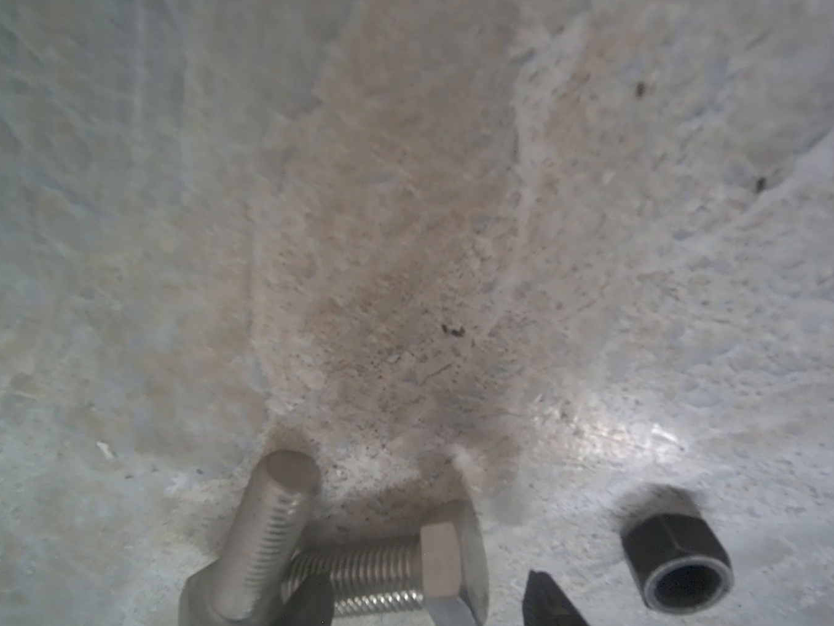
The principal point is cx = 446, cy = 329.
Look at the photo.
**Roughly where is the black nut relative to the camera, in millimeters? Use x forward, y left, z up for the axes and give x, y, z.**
(94, -57, -44)

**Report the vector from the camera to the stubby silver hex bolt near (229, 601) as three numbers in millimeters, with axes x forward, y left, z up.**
(98, 47, -54)

